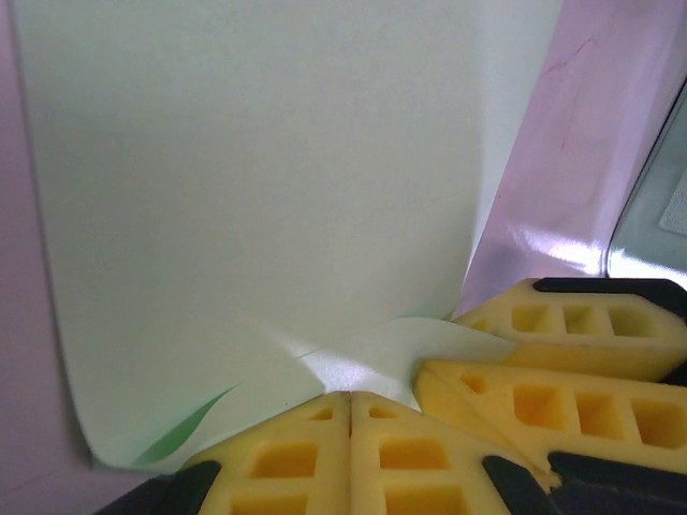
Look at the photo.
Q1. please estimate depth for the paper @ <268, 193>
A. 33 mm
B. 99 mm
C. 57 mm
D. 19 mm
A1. C. 57 mm

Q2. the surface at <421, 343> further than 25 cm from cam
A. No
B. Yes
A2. A. No

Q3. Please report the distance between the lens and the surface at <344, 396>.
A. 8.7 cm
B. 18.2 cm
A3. A. 8.7 cm

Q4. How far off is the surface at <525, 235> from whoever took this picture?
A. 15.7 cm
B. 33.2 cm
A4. A. 15.7 cm

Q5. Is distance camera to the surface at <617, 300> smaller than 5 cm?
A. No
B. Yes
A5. A. No

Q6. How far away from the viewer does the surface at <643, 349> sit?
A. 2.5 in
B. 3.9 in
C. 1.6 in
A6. B. 3.9 in

